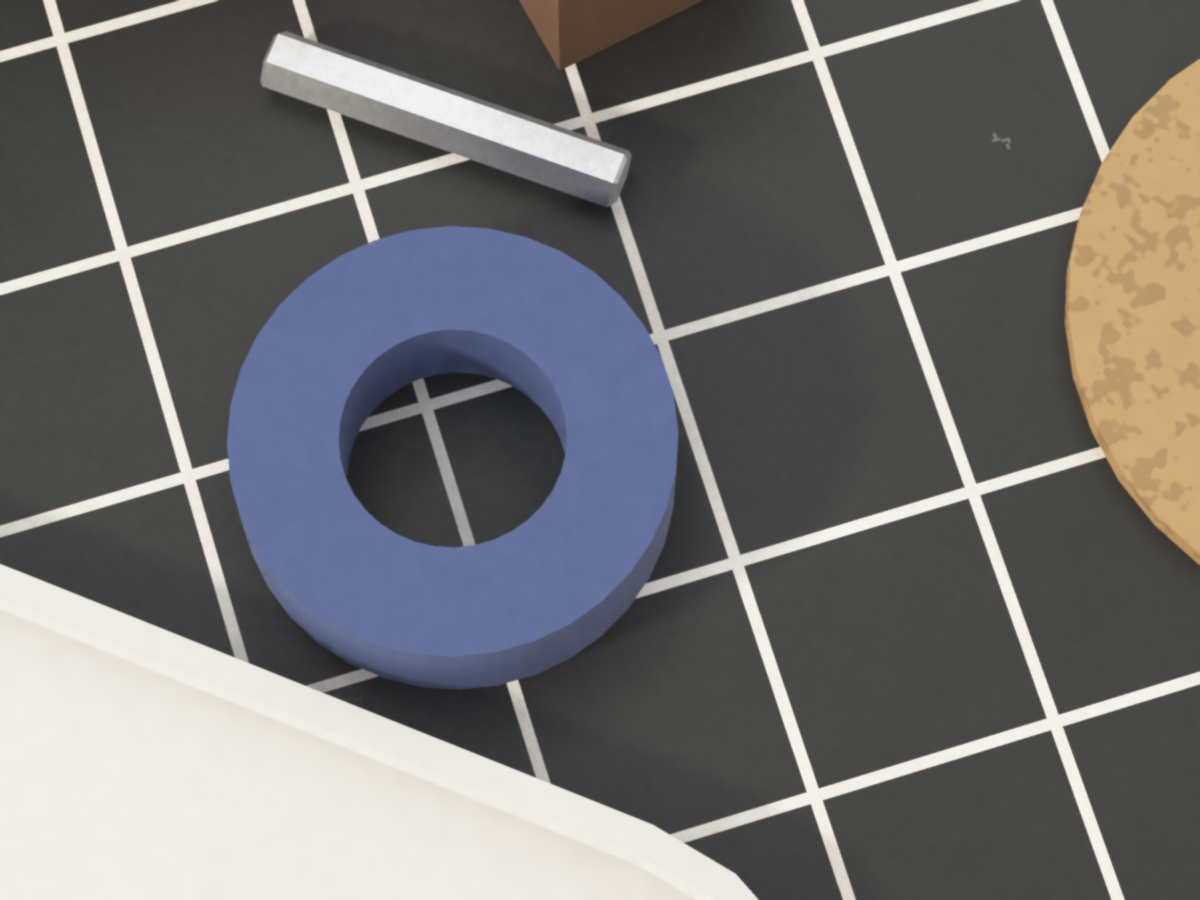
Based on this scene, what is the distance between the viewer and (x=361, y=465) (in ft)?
1.792

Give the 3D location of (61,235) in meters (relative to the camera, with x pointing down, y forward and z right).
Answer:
(-0.032, 0.557, -0.080)

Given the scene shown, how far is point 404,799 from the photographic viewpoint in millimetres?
528

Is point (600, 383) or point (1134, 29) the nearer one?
point (600, 383)

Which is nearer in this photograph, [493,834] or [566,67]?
[493,834]

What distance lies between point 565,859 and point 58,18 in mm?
150

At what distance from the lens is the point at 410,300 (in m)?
0.533

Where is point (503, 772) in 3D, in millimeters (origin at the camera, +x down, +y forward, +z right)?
(45, 522, -13)

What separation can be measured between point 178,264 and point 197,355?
15 mm

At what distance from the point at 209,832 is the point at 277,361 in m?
0.067

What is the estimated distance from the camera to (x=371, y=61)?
1.838 ft

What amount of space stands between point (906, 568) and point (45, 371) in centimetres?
12.9

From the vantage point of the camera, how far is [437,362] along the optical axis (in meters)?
0.545

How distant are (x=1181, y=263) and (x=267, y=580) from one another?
0.141 m

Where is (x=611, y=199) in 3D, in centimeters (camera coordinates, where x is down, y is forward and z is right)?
(-3.7, 55.3, 0.2)

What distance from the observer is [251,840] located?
1.727 feet

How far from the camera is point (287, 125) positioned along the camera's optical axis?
56.2 centimetres

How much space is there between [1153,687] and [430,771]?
10.4cm

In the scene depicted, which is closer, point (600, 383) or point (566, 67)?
point (600, 383)

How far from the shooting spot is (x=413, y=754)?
20.58 inches

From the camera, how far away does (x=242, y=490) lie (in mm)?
525
